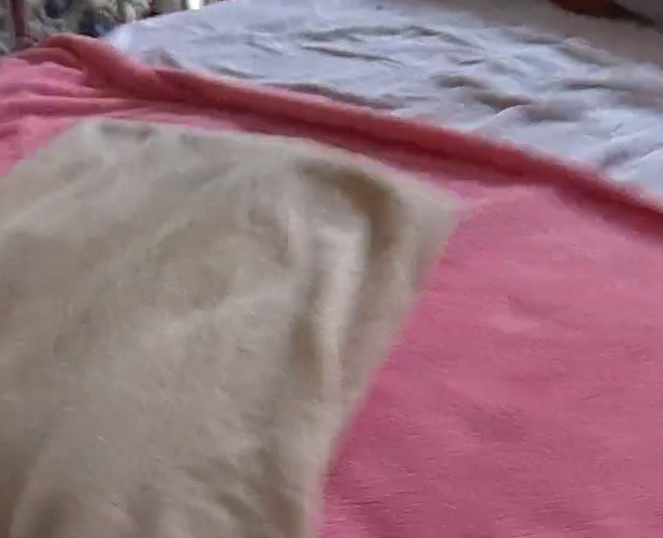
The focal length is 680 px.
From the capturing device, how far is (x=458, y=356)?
0.793 feet

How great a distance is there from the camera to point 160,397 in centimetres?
17.2

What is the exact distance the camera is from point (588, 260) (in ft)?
0.993

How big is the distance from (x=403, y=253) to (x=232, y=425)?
91 mm

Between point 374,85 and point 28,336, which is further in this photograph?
point 374,85

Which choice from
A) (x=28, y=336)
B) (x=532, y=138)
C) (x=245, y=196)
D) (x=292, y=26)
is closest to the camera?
(x=28, y=336)

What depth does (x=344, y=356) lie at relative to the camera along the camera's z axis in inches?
7.74

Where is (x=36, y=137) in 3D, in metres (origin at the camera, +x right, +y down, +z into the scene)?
(-0.171, -0.084, 0.379)

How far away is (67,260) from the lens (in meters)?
0.219

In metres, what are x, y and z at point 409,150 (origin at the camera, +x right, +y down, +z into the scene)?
(0.044, -0.066, 0.377)

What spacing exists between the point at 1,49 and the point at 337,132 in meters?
1.154

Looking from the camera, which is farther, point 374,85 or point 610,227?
point 374,85

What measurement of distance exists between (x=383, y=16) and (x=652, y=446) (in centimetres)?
54.6

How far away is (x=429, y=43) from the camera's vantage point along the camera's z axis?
587 millimetres

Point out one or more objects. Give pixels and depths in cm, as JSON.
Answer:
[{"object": "pink blanket", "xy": [628, 410], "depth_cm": 22.6}]

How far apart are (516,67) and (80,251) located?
44.1 centimetres

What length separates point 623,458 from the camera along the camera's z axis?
0.207m

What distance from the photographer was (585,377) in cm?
23.9
